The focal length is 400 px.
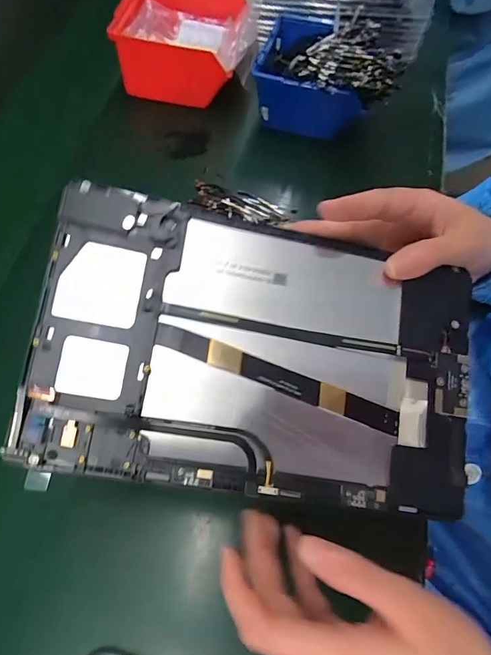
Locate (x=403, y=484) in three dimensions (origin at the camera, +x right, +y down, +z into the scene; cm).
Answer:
(8.7, 8.8, 21.2)

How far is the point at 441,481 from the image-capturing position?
0.707ft

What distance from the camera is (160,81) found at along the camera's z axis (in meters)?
0.47

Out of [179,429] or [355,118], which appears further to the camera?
[355,118]

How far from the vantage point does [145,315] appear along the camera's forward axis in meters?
0.21

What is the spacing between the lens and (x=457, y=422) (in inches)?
8.89

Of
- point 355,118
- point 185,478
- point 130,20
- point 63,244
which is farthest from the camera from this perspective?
point 130,20

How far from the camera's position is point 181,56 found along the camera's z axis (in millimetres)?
439

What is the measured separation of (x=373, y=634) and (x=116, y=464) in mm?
137

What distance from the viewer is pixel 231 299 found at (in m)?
0.23

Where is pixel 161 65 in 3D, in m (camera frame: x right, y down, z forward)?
(-0.090, -0.269, 0.450)

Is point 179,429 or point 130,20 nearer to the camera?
point 179,429

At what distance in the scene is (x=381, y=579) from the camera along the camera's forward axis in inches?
6.37

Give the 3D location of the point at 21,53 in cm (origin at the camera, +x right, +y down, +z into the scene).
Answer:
(-49.3, -58.8, 93.1)

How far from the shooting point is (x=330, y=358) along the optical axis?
228mm

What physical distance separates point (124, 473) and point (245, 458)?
62mm

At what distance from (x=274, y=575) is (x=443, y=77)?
80.5 cm

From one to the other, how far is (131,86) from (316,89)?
8.26 inches

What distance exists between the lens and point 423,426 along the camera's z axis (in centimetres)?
22.4

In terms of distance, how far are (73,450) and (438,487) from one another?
195mm

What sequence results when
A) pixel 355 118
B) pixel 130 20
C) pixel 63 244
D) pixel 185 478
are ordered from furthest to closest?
pixel 130 20 > pixel 355 118 > pixel 63 244 > pixel 185 478

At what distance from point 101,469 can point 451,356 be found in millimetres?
205

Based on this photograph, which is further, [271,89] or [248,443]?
[271,89]
